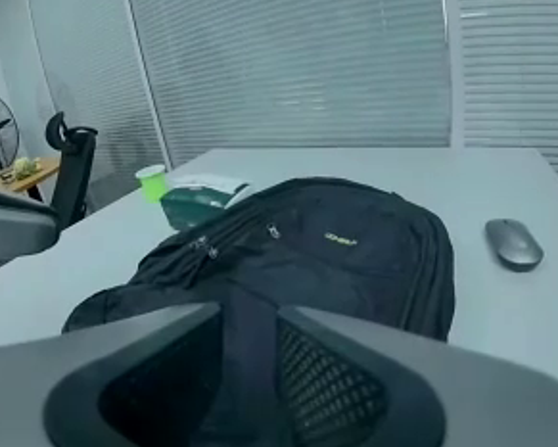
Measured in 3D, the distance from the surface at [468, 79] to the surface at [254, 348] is 0.718 m.
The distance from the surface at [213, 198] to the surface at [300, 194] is 0.138 m.
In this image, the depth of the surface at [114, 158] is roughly 1.421 m.
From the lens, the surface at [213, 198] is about 0.455 m away.
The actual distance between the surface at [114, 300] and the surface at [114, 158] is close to 1.417 m.
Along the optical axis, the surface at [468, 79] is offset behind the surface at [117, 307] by 0.292 m.
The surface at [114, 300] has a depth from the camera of 0.289 m.
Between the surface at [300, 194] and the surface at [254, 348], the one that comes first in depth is the surface at [254, 348].
